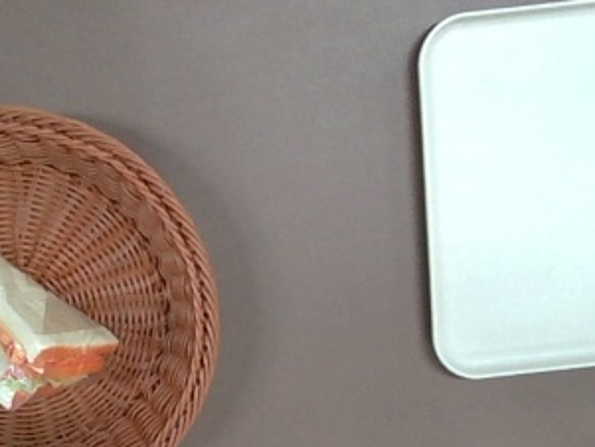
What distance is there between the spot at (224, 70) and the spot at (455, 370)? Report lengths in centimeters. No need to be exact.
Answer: approximately 28 cm
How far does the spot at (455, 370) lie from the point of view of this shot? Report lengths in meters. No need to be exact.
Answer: approximately 0.60 m
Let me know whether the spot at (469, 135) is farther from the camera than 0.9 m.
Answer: no
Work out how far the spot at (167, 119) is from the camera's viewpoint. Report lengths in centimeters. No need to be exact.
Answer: approximately 56 cm
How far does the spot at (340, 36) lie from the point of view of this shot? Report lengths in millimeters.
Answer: approximately 572 mm
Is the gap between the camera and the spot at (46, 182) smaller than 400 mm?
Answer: no
